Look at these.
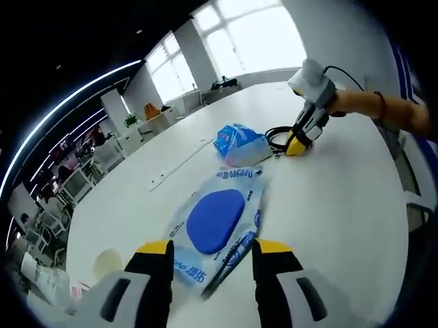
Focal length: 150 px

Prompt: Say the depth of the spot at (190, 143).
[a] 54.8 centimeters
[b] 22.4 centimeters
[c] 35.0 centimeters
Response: [a]

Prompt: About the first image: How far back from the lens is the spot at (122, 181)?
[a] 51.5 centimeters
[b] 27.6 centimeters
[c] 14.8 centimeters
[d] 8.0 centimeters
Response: [a]

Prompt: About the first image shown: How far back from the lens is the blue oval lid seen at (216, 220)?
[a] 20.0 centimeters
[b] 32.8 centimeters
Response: [a]

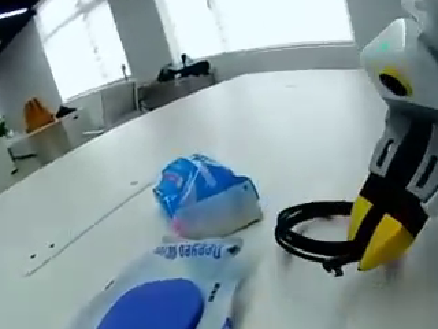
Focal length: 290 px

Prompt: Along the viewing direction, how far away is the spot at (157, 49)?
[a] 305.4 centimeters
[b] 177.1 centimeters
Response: [a]

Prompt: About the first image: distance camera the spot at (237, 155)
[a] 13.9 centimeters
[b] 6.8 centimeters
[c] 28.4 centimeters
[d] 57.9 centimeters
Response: [c]

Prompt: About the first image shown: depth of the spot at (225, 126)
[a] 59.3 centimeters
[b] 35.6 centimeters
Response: [b]

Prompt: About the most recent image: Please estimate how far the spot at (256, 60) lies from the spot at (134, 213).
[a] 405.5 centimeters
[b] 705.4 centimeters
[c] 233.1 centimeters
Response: [c]

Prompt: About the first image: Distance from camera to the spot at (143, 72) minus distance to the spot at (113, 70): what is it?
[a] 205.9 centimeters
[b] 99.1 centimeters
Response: [b]

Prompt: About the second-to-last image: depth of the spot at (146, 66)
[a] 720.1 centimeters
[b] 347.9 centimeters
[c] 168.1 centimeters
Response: [b]

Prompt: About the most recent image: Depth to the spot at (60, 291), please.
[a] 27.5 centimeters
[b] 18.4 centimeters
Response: [a]

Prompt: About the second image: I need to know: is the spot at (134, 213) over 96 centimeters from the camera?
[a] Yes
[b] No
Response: [b]

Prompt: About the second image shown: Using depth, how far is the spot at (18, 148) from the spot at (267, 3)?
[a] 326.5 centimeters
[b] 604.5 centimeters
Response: [a]

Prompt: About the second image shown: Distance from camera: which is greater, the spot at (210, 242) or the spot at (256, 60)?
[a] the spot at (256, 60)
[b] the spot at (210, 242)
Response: [a]

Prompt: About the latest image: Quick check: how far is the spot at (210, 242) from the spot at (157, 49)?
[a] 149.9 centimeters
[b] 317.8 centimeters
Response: [b]

